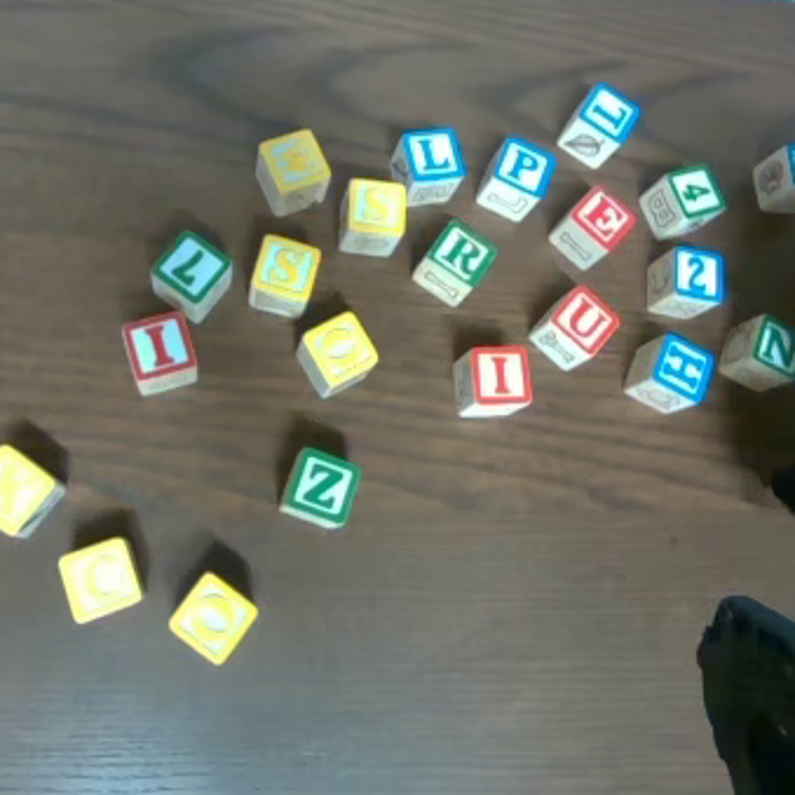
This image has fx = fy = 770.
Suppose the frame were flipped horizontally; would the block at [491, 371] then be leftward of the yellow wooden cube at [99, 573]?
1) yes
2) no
1)
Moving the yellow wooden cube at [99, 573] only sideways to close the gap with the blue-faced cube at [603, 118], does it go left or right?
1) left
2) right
2)
